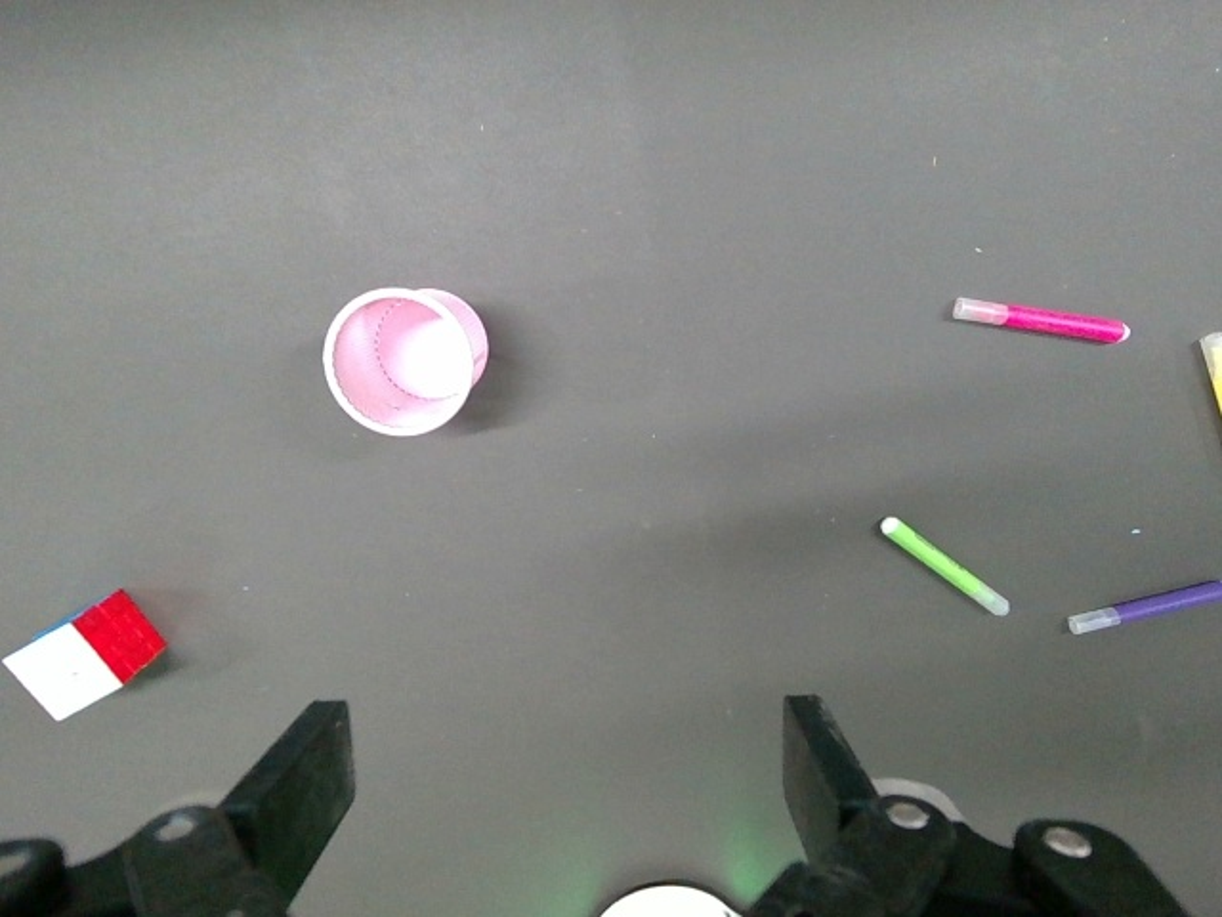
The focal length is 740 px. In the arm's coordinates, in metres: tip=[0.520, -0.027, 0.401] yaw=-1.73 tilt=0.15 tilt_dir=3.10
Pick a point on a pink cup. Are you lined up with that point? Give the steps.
Pink cup: pixel (405, 352)
Spot straight below the gripper: (593, 424)
Gap right in the image ~ -0.134 m
Gap up in the image ~ 0.059 m
Image right, in the arm's axes = (cos(yaw), sin(yaw)) = (cos(-1.73), sin(-1.73)) = (-0.159, -0.987)
Image up, in the arm's axes = (-sin(yaw), cos(yaw)) = (0.987, -0.159)
Move = gap right * image right + gap up * image up = -0.134 * (-0.159, -0.987) + 0.059 * (0.987, -0.159) = (0.080, 0.123) m
New position = tip + move = (0.520, -0.027) + (0.080, 0.123) = (0.600, 0.096) m
Length of the move = sqrt(0.080**2 + 0.123**2) = 0.147 m
Lined up (within 0.02 m)? 0.147 >= 0.02, so no
